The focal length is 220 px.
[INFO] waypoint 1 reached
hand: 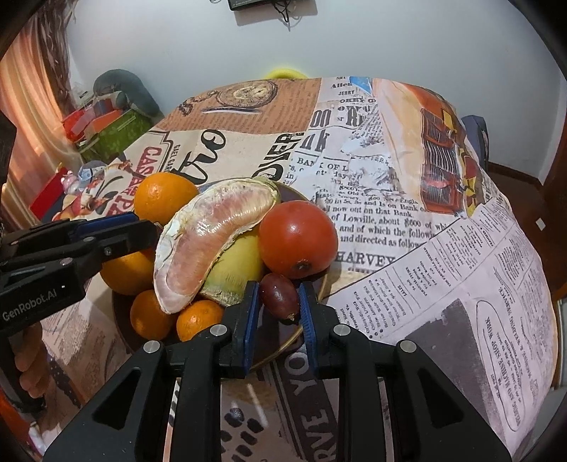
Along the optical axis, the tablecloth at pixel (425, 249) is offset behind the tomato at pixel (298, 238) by 2.9 cm.
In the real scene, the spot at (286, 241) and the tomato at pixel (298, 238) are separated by 0.7 cm, point to point.
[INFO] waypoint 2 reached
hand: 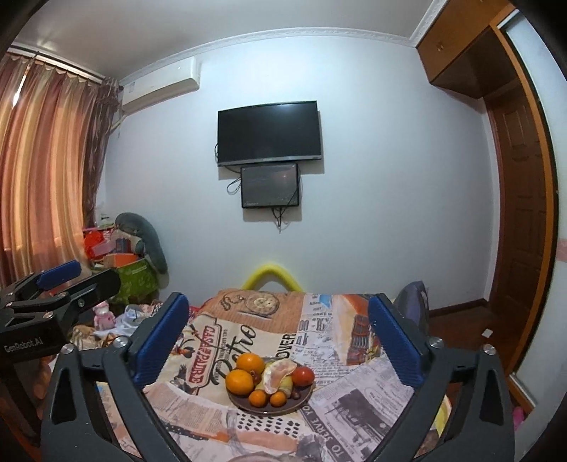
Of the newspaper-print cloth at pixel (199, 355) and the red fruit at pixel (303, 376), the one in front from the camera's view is the red fruit.
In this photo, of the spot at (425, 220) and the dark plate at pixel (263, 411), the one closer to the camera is the dark plate at pixel (263, 411).
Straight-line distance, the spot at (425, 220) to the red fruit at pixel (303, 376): 153.4 cm.
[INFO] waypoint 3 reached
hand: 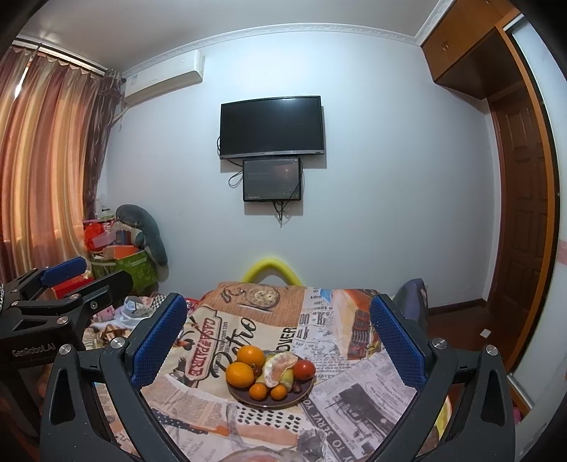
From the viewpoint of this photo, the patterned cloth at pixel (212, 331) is 62.3 cm away.
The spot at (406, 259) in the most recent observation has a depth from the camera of 146.8 cm.
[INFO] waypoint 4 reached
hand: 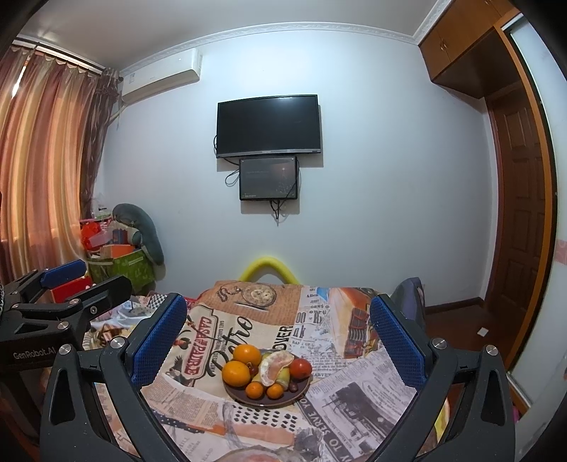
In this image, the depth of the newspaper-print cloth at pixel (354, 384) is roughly 38.3 cm.
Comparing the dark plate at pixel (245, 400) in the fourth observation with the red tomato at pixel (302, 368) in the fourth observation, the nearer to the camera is the dark plate.
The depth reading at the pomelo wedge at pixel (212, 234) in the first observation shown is 13.6 cm.
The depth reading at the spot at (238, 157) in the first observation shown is 30.8 cm.
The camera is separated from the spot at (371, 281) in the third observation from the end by 151.7 cm.
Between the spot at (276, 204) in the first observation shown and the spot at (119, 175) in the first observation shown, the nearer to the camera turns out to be the spot at (276, 204) in the first observation shown.
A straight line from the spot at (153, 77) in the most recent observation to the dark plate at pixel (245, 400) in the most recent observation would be 221.5 cm long.
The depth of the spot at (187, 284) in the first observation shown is 12.1 cm.
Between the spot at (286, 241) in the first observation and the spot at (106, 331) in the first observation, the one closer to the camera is the spot at (286, 241) in the first observation.
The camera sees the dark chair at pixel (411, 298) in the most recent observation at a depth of 128.8 cm.
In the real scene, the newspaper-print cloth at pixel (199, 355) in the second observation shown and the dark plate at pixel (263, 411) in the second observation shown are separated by 26.8 cm, point to point.
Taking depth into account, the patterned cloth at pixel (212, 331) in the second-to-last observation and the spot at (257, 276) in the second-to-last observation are 98.6 cm apart.
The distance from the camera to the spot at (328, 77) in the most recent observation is 132.6 cm.
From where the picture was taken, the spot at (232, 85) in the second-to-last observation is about 142.8 cm away.
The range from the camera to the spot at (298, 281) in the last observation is 159.7 cm.
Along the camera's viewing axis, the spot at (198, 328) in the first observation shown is 11.3 cm out.
